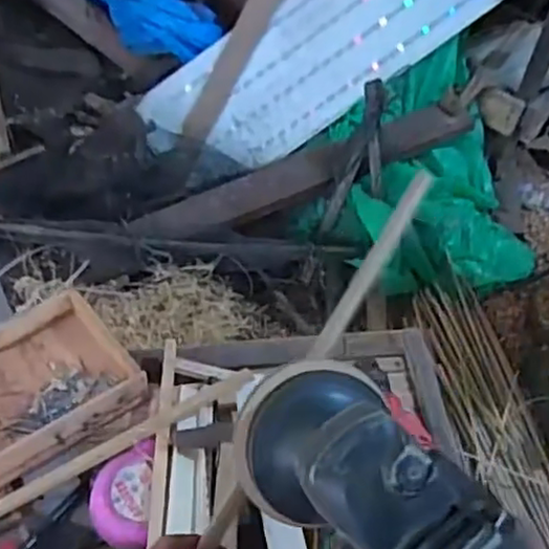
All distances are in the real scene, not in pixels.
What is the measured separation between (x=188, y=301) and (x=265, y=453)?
68.8cm

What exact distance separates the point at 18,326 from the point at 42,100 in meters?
0.783

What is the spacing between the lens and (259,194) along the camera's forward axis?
3.558 ft

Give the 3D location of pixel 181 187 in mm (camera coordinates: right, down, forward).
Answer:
(-147, -135, 1126)

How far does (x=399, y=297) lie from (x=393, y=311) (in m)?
0.025

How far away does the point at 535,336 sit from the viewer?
102.1 centimetres

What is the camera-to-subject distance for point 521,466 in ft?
3.043

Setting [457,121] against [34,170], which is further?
[457,121]

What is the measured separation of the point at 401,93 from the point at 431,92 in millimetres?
54

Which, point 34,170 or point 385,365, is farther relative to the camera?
point 34,170

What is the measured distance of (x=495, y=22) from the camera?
4.291ft

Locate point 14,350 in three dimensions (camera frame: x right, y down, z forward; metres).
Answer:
(-0.224, 0.066, 0.601)

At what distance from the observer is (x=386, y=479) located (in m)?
0.299

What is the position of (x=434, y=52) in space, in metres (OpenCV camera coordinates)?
(0.250, -0.343, 1.141)

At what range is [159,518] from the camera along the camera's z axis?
49.1 cm

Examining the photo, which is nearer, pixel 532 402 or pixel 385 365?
pixel 385 365

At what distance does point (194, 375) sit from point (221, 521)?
0.236 meters

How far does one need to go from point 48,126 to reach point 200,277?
456mm

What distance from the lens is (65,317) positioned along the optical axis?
0.625m

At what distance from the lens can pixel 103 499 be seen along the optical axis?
1.662 feet

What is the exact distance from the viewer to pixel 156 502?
1.648 ft

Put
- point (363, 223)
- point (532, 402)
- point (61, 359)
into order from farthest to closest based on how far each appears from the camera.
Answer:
point (363, 223) → point (532, 402) → point (61, 359)

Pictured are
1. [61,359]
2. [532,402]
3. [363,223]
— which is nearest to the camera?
[61,359]
